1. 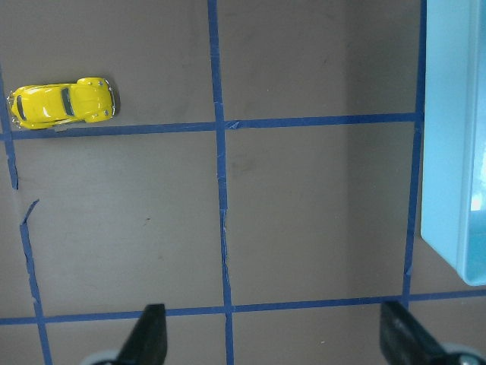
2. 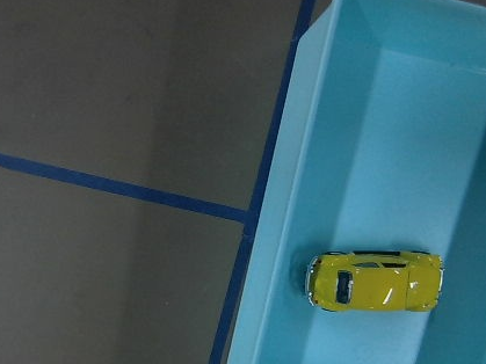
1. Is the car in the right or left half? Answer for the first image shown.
left
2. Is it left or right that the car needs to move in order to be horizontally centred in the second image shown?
left
